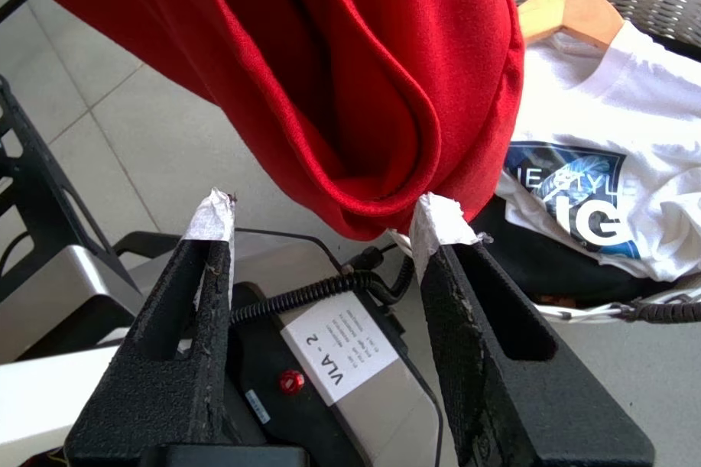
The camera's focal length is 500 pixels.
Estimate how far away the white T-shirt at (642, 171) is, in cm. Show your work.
Physical span: about 19.3 cm
Endpoints: (623, 267), (668, 52)
Span in the image = sqrt((668 - 623)^2 + (267 - 52)^2) = 220 px
Depth = focal length * physical span / span in the image = 500 * 19.3 / 220 = 43.9 cm
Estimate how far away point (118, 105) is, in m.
1.04
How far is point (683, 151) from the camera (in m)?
0.41
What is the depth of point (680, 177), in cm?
41.6
